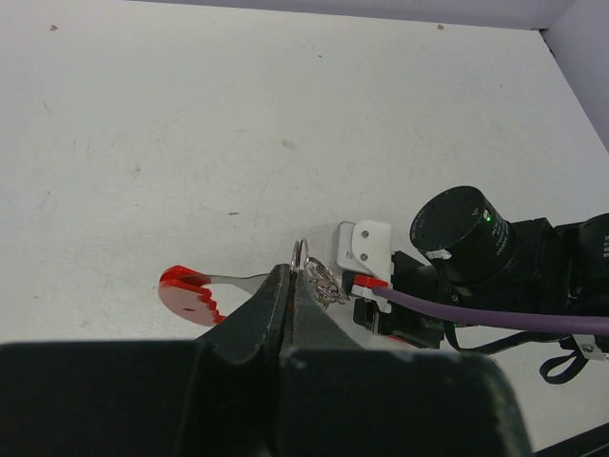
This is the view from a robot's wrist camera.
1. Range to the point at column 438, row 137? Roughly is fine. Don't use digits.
twenty-three inches
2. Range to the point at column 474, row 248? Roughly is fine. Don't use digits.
ten inches
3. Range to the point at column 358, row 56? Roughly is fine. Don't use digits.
twenty-four inches
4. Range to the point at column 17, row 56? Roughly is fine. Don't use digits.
eighteen inches
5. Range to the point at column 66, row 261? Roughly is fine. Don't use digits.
fifteen inches
